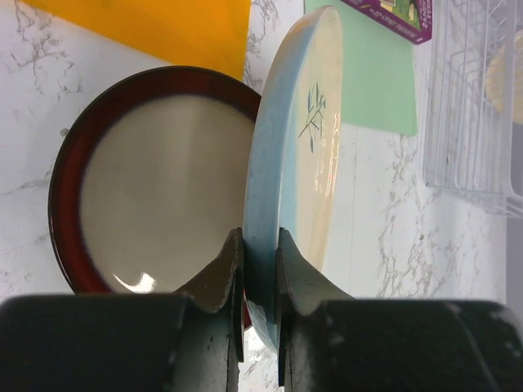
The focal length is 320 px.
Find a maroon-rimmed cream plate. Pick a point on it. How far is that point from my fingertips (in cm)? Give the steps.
Where the fingertips would meet: at (262, 237), depth ≈ 14.9 cm
Maroon-rimmed cream plate: at (91, 138), depth ≈ 19.9 cm
Ahead = object depth − fingertip depth = 19.9 − 14.9 = 5.0 cm
Right of the fingertips ≈ -10.7 cm
Down from the fingertips ≈ -5.5 cm
Distance = √(ahead² + right² + down²) = √(5.0² + (-10.7)² + (-5.5)²) = 13.0 cm
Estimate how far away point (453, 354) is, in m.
0.031
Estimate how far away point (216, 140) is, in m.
0.259
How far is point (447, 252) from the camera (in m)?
0.521
